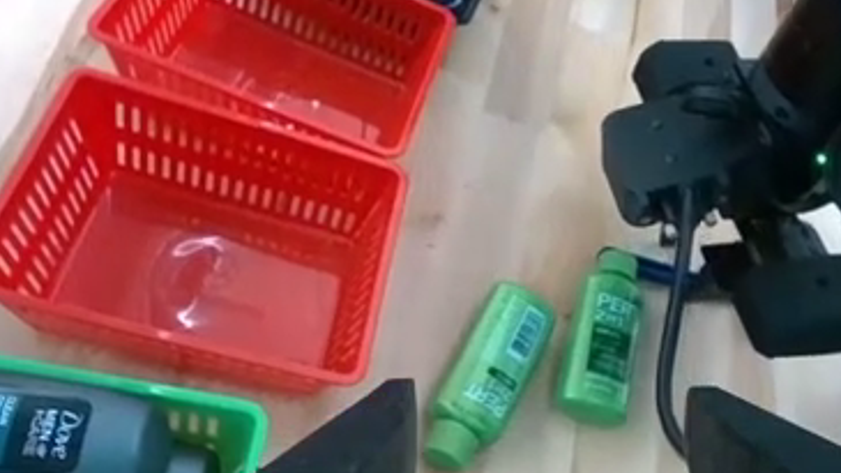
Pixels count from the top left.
Would lifting the green basket at <220, 423> straight up in the picture leave it on the right side of the image?
=> No
Rotating the image by a full turn, which half holds the green mini bottle at <595, 381>, right or left?
=> Right
If a tag for the gripper must sit beside it facing the green mini bottle at <595, 381>, should it go on the gripper's right or left side?
=> Right
